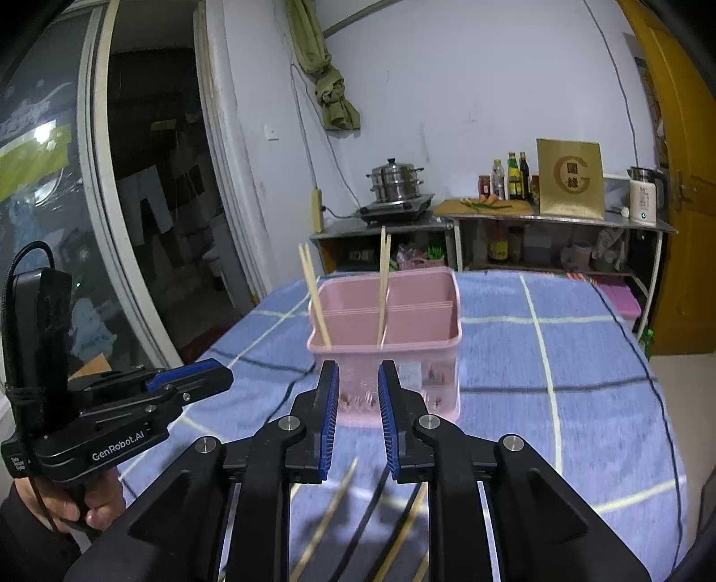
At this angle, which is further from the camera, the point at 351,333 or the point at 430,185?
the point at 430,185

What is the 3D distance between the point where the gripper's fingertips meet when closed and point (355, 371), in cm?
13.3

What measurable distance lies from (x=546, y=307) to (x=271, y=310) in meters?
0.57

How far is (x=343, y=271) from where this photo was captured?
5.076ft

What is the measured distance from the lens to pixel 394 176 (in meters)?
1.24

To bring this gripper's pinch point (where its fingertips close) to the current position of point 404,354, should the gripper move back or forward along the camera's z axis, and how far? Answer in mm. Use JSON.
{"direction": "forward", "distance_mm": 107}

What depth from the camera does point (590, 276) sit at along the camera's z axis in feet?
3.40

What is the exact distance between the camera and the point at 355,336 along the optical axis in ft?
0.96

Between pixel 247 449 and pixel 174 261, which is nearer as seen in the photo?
pixel 247 449

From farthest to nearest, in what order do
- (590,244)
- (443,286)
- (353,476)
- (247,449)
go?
(590,244) > (443,286) > (353,476) > (247,449)

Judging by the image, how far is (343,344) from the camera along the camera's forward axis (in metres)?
0.30

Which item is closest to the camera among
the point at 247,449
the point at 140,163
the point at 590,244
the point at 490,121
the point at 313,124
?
the point at 247,449

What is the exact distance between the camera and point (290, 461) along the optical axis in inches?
2.42

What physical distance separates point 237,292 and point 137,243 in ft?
3.97

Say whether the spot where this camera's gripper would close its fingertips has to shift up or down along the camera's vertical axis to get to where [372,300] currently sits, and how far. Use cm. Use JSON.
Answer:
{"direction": "up", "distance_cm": 3.7}

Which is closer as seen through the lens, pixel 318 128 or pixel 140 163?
pixel 318 128

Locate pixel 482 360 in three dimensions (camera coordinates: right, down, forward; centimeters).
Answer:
(16.9, 8.0, 33.6)

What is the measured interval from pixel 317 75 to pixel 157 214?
192.0 centimetres

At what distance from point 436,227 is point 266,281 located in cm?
83.0

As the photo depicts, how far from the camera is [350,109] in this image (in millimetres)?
1402

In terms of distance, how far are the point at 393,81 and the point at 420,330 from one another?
1.64 m

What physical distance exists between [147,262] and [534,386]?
10.672ft

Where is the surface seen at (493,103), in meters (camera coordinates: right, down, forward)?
(0.733, -1.053, 1.049)

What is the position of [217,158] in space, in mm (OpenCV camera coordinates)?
(-671, -689, 1083)

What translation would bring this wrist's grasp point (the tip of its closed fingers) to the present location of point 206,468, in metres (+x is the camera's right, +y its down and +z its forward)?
(-0.040, 0.007, -0.075)

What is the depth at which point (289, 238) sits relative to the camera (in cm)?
130.9

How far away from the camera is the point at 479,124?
1.15 m
